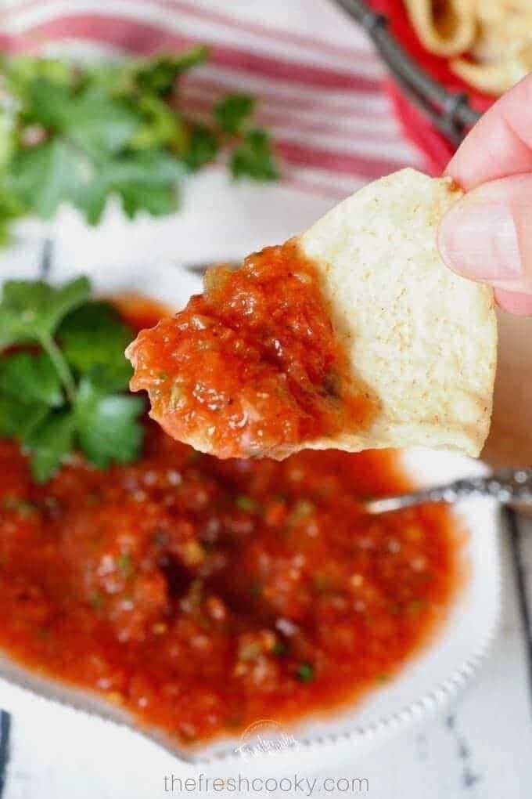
How wide is the cilantro leaf at column 108, row 425 where the fingers would close on it?
[A] 1.5 inches [B] 0.9 inches
[B] 0.9 inches

What is the distance between the cilantro leaf at column 108, row 425 and the tortilla chip at column 339, row 332, measured point to point?
[A] 14.3 inches [B] 25.7 inches [C] 7.9 inches [D] 4.4 inches
[D] 4.4 inches

In the real world, how long is the tortilla chip at column 339, row 332?
[A] 2.6 inches [B] 1.5 inches [C] 4.5 inches
[A] 2.6 inches

Where along the depth axis is the cilantro leaf at column 108, row 425, counting from the camera?
[A] 14.4 inches [B] 7.5 inches
[A] 14.4 inches

distance camera the tortilla chip at column 339, row 332
[A] 10.5 inches [B] 18.9 inches
[A] 10.5 inches

